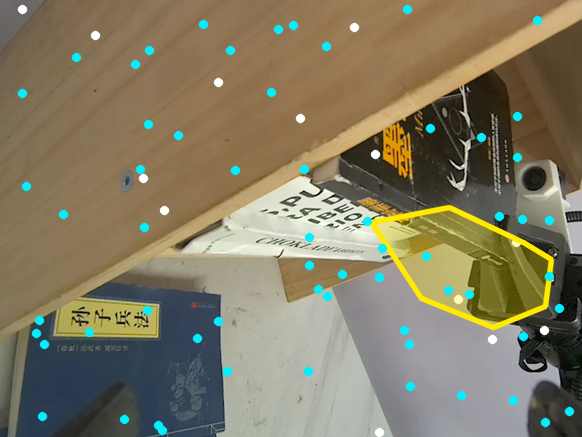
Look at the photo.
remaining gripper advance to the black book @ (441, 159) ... 6.1 inches
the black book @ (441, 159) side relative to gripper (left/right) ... right
